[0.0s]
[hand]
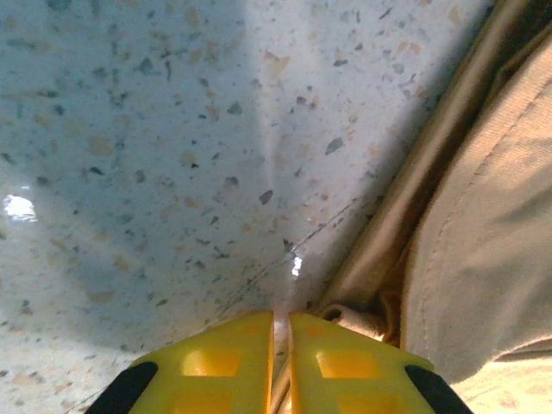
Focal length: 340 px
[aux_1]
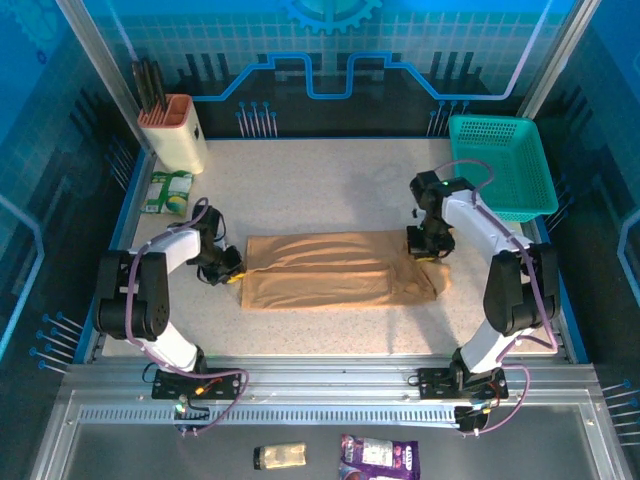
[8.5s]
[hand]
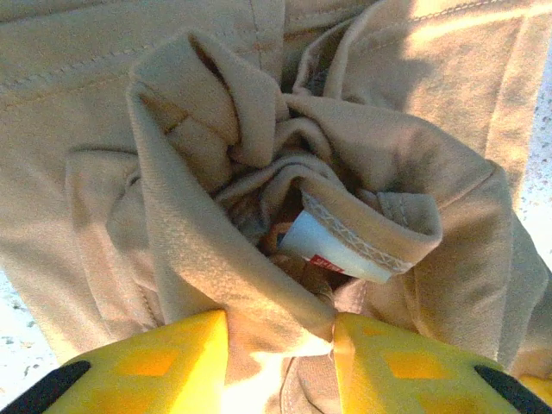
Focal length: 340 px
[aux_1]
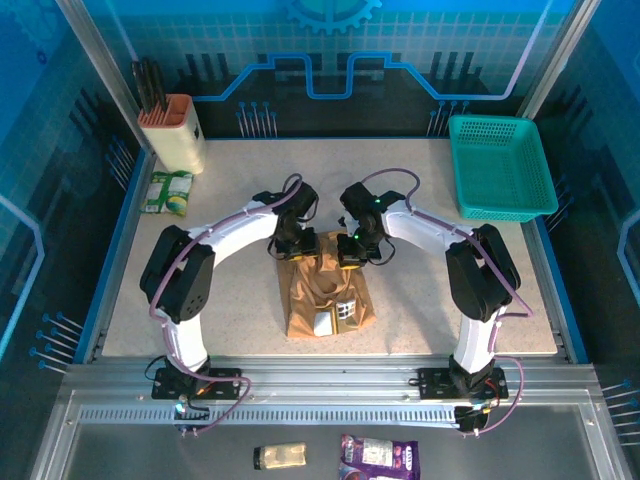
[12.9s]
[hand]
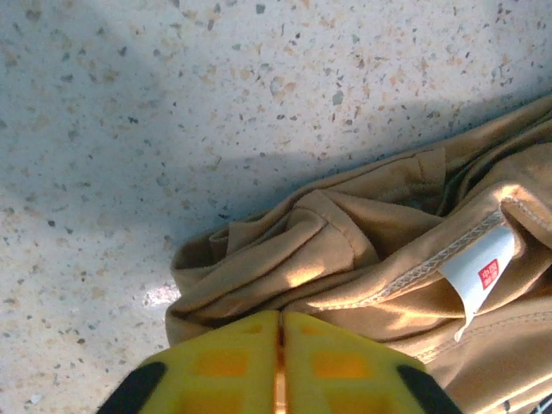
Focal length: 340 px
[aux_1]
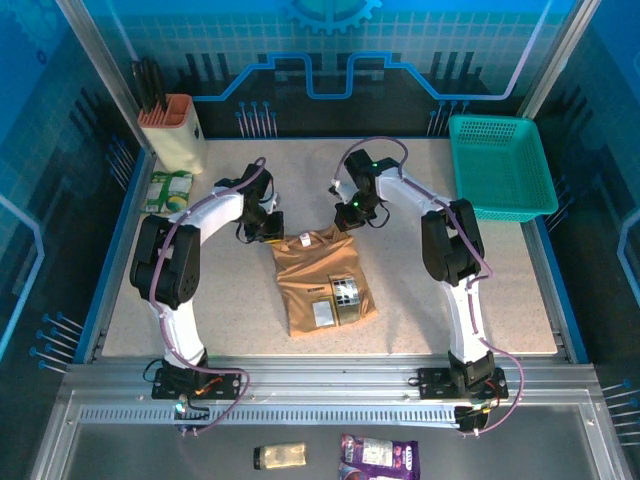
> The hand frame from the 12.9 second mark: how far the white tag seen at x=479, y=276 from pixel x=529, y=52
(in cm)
Somewhere around 10.3 centimetres.
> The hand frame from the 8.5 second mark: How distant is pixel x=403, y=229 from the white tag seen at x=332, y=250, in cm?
Around 2.0 centimetres.
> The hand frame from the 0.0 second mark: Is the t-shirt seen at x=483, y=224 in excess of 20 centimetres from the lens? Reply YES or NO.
NO
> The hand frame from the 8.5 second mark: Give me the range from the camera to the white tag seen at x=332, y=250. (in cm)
Roughly 9.0 centimetres.
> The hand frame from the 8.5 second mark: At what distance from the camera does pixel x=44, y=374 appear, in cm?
13.8 centimetres or so.
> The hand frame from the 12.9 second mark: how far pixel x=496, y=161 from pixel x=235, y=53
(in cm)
Close to 11.0 centimetres.
